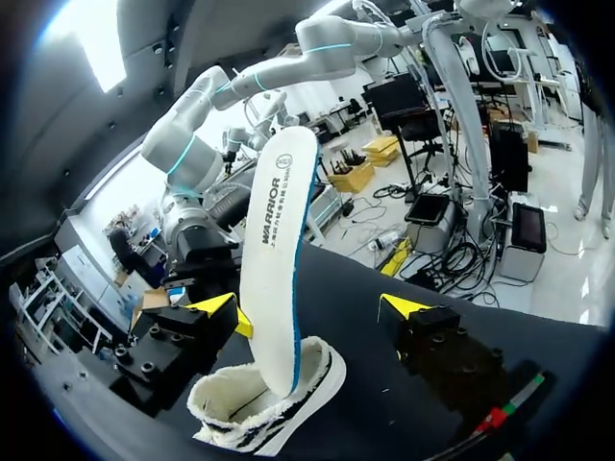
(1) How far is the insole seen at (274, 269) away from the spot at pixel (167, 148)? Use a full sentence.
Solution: Between the insole seen at (274, 269) and the spot at pixel (167, 148), the distance is 32 centimeters.
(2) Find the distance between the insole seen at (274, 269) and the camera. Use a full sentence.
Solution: The photo places the insole seen at (274, 269) at a depth of 14 centimeters.
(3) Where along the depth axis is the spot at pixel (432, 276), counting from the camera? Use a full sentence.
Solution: Relative to the camera, the spot at pixel (432, 276) sits at a depth of 88 centimeters.
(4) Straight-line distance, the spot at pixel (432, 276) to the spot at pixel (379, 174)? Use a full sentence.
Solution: The vector from the spot at pixel (432, 276) to the spot at pixel (379, 174) has a length of 173 centimeters.
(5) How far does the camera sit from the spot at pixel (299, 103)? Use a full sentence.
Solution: The photo places the spot at pixel (299, 103) at a depth of 490 centimeters.
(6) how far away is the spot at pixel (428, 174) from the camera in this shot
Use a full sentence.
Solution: Looking through the camera, the spot at pixel (428, 174) is about 110 centimeters away.
